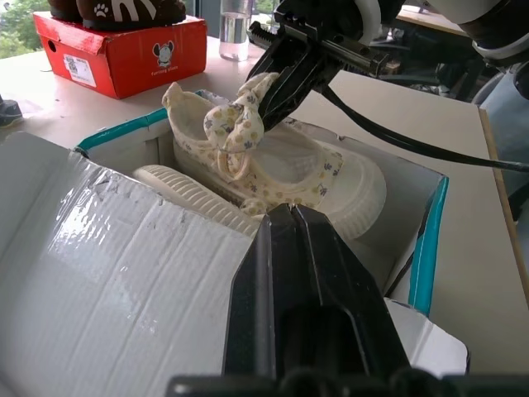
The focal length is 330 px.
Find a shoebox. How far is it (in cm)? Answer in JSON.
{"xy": [116, 64], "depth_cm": 42.8}
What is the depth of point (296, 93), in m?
0.201
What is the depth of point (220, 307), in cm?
13.4
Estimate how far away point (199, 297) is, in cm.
13.7
